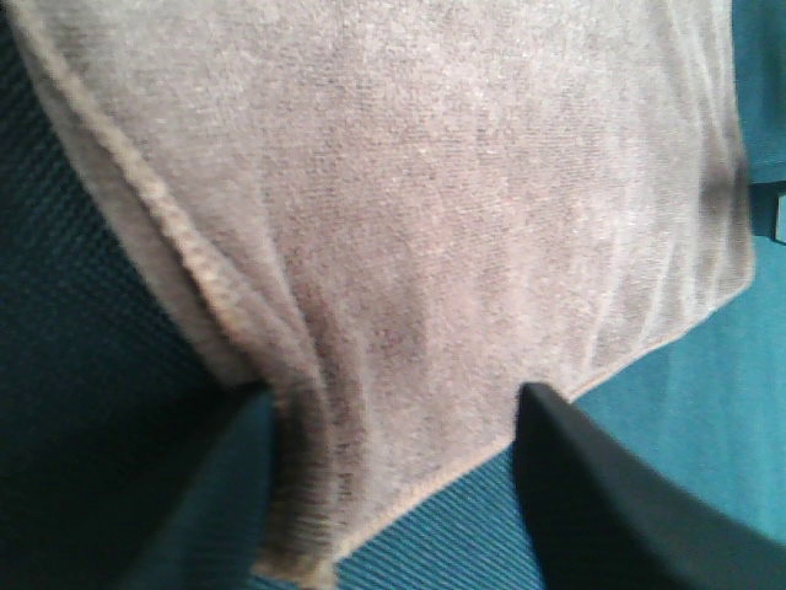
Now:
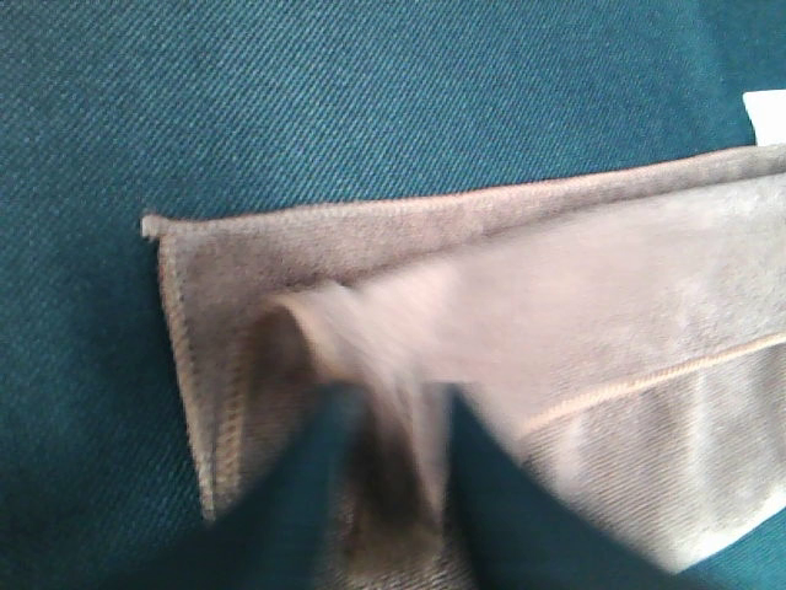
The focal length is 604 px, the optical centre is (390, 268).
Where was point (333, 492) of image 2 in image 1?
on the gripper
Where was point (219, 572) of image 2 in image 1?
on the gripper
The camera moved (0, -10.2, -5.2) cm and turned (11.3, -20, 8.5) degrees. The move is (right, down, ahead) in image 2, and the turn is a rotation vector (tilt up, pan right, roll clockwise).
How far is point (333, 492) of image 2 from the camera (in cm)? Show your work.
Match in image 1: it moves with the camera, so can't triangulate
Depth by eye ~ 8.0 cm
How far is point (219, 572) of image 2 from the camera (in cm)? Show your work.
Match in image 1: it moves with the camera, so can't triangulate
Depth by eye ~ 6.1 cm
